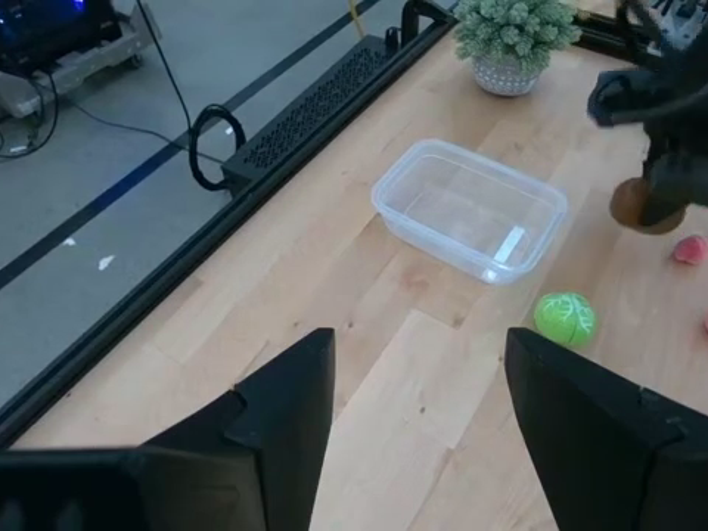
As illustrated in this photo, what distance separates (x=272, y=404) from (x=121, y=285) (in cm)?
158.9

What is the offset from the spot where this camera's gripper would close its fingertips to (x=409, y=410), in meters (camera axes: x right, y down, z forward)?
(0.029, 0.100, 0.281)

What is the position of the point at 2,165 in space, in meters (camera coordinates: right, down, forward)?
(-1.311, -0.372, 1.848)

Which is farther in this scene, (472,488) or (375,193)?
(375,193)

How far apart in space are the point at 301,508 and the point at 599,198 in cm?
53.6

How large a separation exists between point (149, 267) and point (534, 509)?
1432mm

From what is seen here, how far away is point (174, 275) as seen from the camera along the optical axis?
1.549 feet

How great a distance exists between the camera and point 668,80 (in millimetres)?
338

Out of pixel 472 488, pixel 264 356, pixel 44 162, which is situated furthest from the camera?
pixel 44 162

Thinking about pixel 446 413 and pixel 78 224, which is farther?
pixel 78 224

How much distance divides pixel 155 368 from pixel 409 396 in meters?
0.22

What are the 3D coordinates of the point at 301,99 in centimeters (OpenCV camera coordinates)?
(-11.5, -36.8, 107.0)

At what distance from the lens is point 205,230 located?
49.5 cm

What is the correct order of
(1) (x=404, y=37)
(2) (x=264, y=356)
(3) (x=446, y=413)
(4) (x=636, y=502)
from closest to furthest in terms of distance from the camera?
(4) (x=636, y=502) → (3) (x=446, y=413) → (2) (x=264, y=356) → (1) (x=404, y=37)

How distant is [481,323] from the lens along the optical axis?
17.07 inches

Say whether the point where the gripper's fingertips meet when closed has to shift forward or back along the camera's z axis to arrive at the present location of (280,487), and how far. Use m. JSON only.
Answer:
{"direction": "back", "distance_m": 0.041}

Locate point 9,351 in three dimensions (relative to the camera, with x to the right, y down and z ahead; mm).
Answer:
(-968, 244, 1387)

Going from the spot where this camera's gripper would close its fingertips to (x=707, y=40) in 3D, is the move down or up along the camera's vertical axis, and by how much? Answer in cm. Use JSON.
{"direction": "up", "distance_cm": 15.7}

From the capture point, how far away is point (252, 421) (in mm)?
65

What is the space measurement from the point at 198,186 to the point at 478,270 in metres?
1.48

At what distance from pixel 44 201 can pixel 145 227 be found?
0.41 meters

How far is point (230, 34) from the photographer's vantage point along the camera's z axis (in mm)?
2333

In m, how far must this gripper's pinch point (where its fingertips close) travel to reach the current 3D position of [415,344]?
0.32

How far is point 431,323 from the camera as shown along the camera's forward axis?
436 mm

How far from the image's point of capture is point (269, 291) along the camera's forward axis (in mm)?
466

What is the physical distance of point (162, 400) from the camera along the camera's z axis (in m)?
0.41

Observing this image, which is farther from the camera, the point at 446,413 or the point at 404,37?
the point at 404,37
